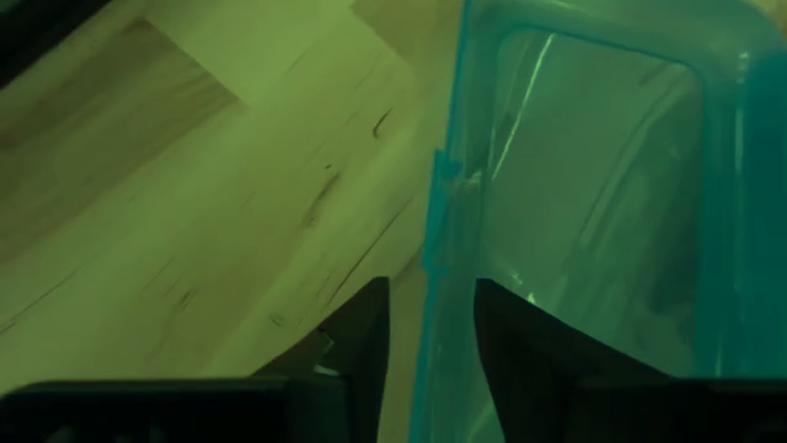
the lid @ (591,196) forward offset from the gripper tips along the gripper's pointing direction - 66 millimeters
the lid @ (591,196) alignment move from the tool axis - Right: 72 millimeters / up: 10 millimeters
